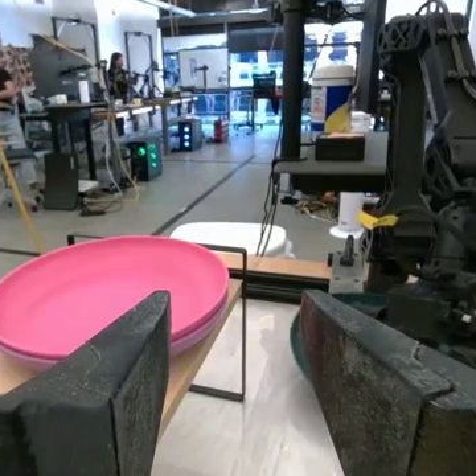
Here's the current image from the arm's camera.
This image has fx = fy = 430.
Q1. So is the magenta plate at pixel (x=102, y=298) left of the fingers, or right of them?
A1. left

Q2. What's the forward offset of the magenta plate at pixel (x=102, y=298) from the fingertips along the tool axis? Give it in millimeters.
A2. 252

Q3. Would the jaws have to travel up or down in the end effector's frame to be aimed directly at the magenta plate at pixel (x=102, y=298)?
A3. down

